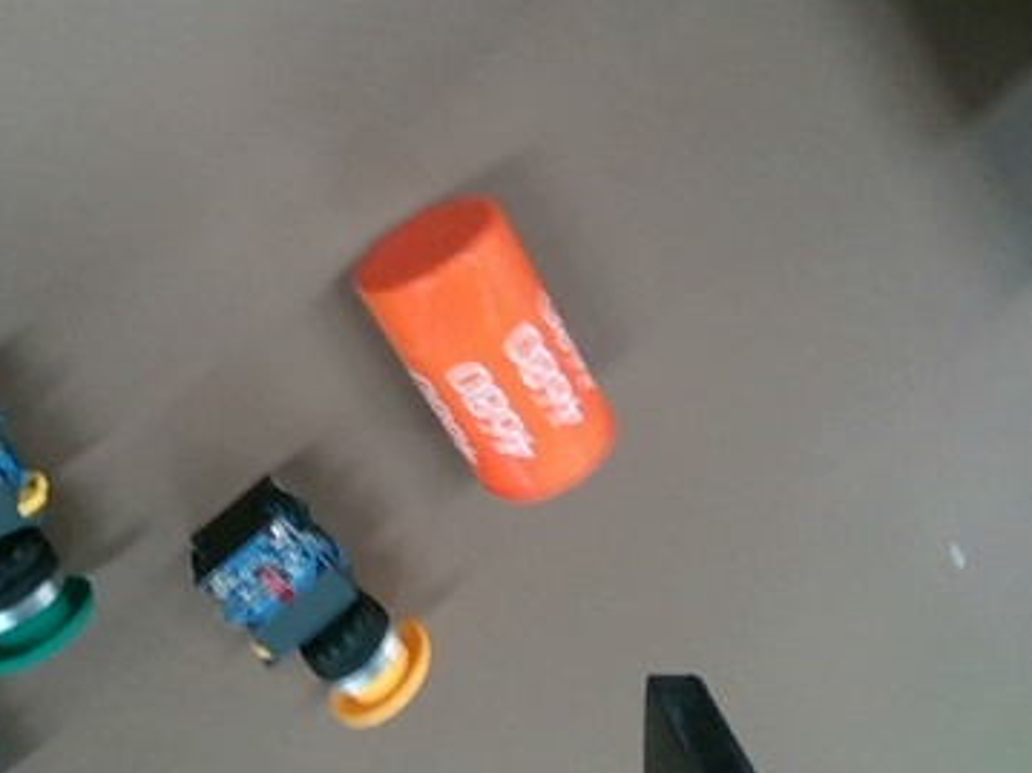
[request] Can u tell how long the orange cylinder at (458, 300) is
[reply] 89 mm
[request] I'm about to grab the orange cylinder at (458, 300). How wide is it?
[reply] 44 mm
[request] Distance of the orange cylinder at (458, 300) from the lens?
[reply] 297 mm
